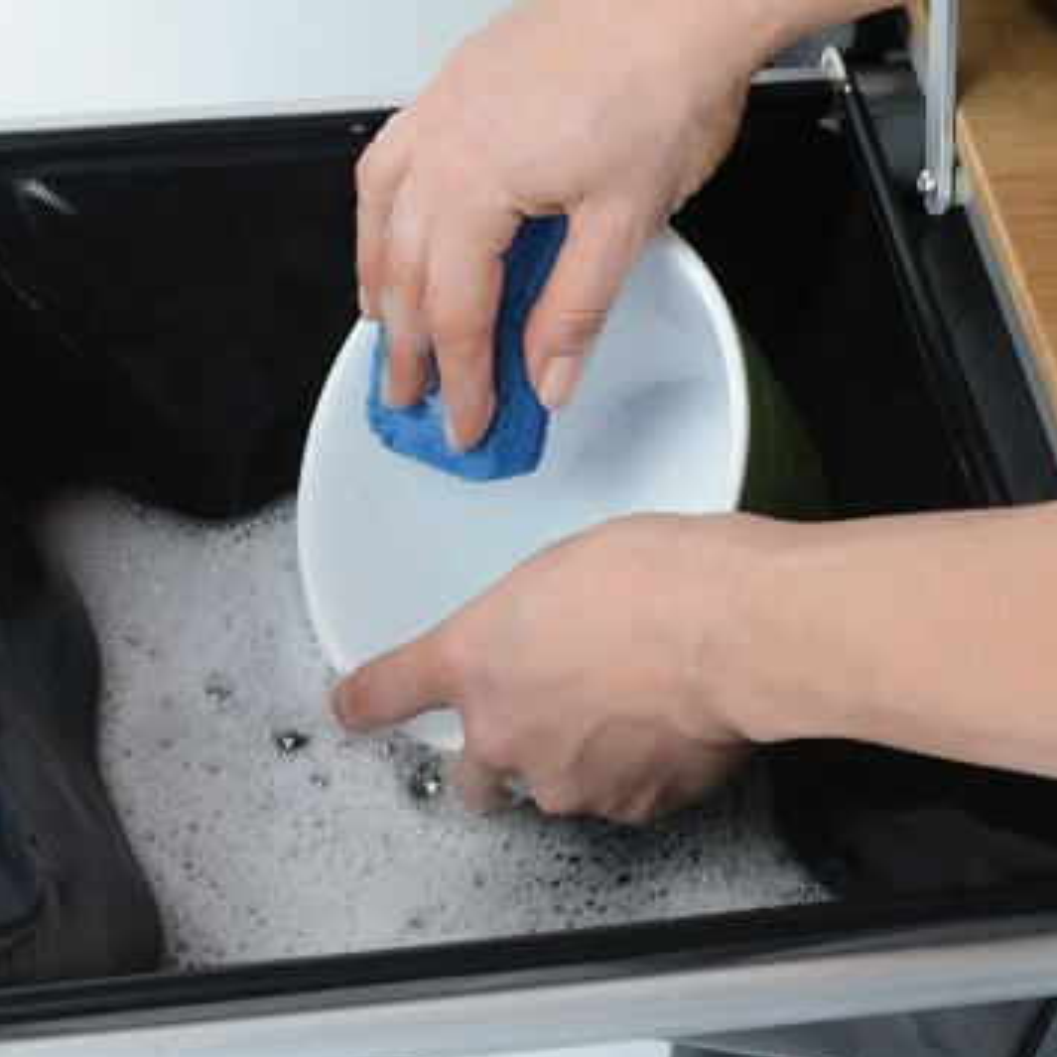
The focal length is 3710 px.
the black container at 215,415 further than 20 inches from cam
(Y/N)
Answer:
Y.
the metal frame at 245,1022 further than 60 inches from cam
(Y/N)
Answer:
N.
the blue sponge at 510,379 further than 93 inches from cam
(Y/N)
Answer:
N.
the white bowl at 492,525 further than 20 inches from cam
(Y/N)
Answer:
Y.
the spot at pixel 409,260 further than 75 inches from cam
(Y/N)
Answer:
N.
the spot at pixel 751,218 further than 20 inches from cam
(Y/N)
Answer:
Y.
